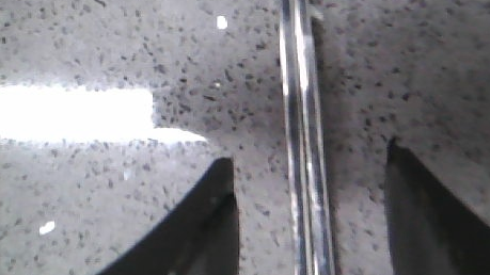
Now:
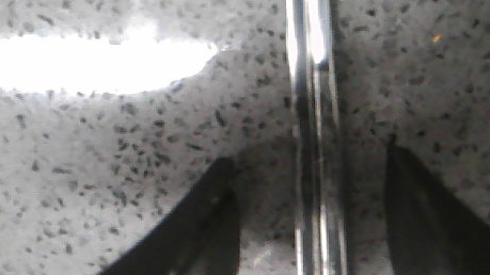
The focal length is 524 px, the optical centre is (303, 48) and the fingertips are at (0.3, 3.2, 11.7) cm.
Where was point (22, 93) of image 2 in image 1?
[80, 58]
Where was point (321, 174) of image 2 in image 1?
[305, 122]
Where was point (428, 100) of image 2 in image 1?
[382, 58]
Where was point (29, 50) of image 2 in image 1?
[87, 25]
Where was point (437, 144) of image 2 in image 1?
[390, 92]
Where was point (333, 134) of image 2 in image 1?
[313, 88]
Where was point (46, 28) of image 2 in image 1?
[100, 8]
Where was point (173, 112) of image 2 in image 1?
[193, 71]
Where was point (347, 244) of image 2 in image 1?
[327, 174]
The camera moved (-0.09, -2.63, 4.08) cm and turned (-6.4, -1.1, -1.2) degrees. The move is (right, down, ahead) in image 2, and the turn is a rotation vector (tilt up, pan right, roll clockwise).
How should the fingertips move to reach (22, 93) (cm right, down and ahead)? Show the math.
In image 1: (80, 58)
Lens distortion: small
With the camera's turn undone = (80, 58) rotated by (6.4, 1.1, 1.2) degrees = (91, -5)
Shift in y = -5 - 93 = -98 px
Pixels from centre = -5 - 48 = -53 px
Depth = (focal length * move down - pixels from centre * move ahead) / shift = (524 * (-2.63) - (-53) * 4.08) / (-98) = (-1378.12 - (-216.24)) / (-98) = -1161.88 / (-98) = 11.9 cm
Right of the camera = (x - centre x) * depth / focal length = (22 - 303) * 11.9 / 524 = -6.4 cm
Down from the camera = (y - centre y) * depth / focal length = (93 - 48) * 11.9 / 524 = 1.0 cm
Offset = (right, down, depth) - fingertips = (-6.4, 1.0, 11.9) - (0.3, 3.2, 11.7) = (-6.7, -2.2, 0.2) cm
Would closing now pinch that exact spot? no
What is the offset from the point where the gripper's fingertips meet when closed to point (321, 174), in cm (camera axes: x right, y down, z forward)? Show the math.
In image 1: (305, 122)
Lens distortion: small
With the camera's turn undone = (305, 122) rotated by (6.4, 1.1, 1.2) degrees = (314, 63)
Shift in y = 63 - 174 = -111 px
Pixels from centre = 63 - 48 = 15 px
Depth = (focal length * move down - pixels from centre * move ahead) / shift = (524 * (-2.63) - 15 * 4.08) / (-111) = (-1378.12 - 61.2) / (-111) = -1439.32 / (-111) = 13.0 cm
Right of the camera = (x - centre x) * depth / focal length = (321 - 303) * 13.0 / 524 = 0.4 cm
Down from the camera = (y - centre y) * depth / focal length = (174 - 48) * 13.0 / 524 = 3.1 cm
Offset = (right, down, depth) - fingertips = (0.4, 3.1, 13.0) - (0.3, 3.2, 11.7) = (0.1, -0.1, 1.3) cm
Would closing now pinch that exact spot? maybe
